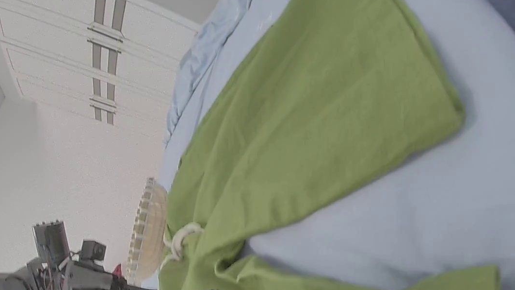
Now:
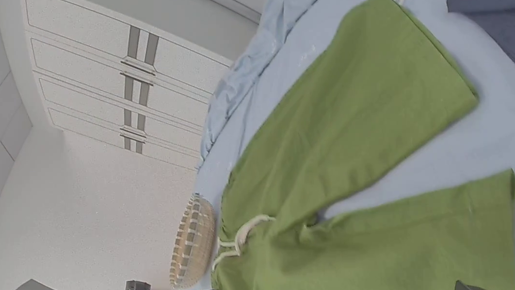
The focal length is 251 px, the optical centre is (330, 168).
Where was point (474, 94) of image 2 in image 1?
[457, 109]
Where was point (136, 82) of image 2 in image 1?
[104, 50]
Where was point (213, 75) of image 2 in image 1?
[183, 42]
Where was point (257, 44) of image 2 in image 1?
[221, 11]
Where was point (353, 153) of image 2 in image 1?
[280, 171]
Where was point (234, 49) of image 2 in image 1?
[204, 14]
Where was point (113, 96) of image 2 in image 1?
[81, 65]
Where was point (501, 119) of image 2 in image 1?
[501, 167]
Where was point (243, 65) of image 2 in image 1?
[207, 33]
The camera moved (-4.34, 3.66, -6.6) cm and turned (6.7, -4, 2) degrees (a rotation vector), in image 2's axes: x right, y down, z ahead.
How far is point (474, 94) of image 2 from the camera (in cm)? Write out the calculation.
In image 1: (457, 109)
Lens distortion: too large to triangulate
Estimated depth ≈ 15.4 cm
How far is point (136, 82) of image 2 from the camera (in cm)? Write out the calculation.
In image 1: (104, 50)
Lens distortion: too large to triangulate
Estimated depth ≈ 136.8 cm
